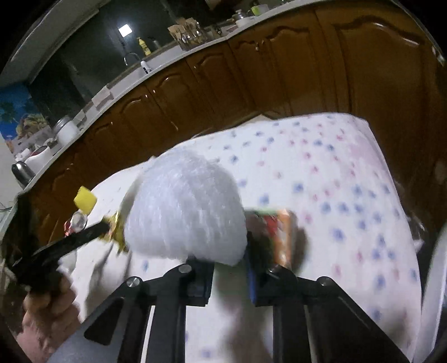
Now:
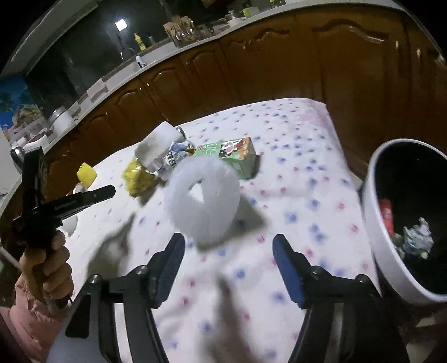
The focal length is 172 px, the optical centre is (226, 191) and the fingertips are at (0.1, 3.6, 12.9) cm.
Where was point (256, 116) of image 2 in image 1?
[290, 144]
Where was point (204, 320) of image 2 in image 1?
out of view
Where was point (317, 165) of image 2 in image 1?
[386, 249]
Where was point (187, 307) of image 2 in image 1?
out of view
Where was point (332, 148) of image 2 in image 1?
[399, 212]
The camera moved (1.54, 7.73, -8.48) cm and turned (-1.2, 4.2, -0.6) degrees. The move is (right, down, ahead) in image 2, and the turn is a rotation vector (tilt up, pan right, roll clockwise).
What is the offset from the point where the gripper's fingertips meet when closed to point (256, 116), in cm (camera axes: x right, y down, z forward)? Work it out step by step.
Match in image 1: (290, 144)
Lens distortion: too large to triangulate
Depth ≈ 31.5 cm
Right of the camera ≈ 5.8 cm
Down from the camera ≈ -14.8 cm
Offset = (right, down, depth) − fingertips = (5.8, -14.8, 31.5) − (0.1, 3.6, 12.9) = (5.7, -18.4, 18.6) cm
If I closed now, would that point be between the fingertips? no
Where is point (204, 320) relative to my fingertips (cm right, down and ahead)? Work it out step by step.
Match in image 1: out of view, so can't triangulate
Depth ≈ 12.1 cm
Right of the camera ≈ -2.0 cm
Down from the camera ≈ 11.5 cm
Offset = (right, down, depth) − fingertips = (-2.0, 11.5, 12.1) − (0.1, 3.6, 12.9) = (-2.1, 7.9, -0.8) cm
If I closed now, would that point be between the fingertips? no
